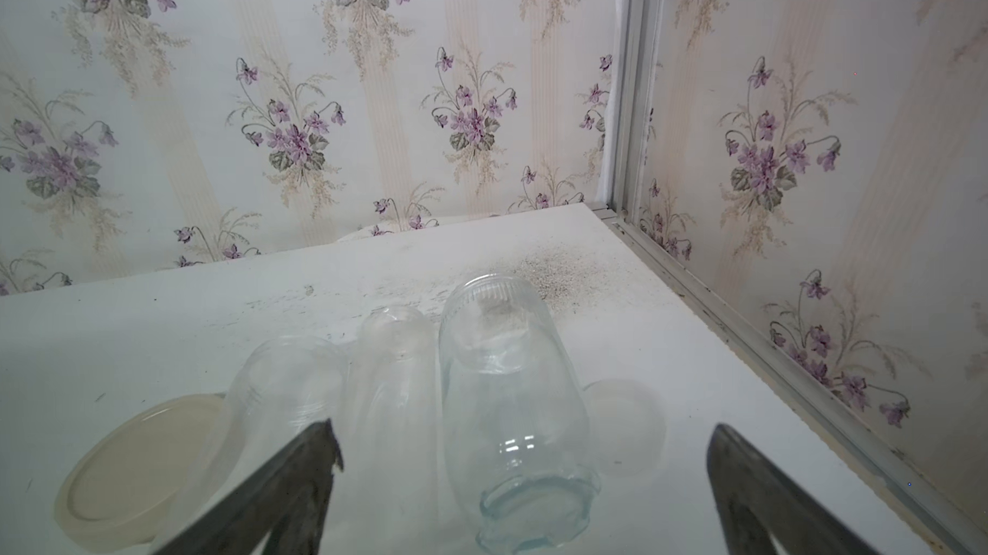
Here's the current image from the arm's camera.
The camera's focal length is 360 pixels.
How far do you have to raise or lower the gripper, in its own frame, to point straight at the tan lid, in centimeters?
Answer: down: 12.5 centimetres
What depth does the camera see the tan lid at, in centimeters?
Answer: ~20.9 centimetres
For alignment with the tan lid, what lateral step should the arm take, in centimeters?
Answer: left: 22.9 centimetres
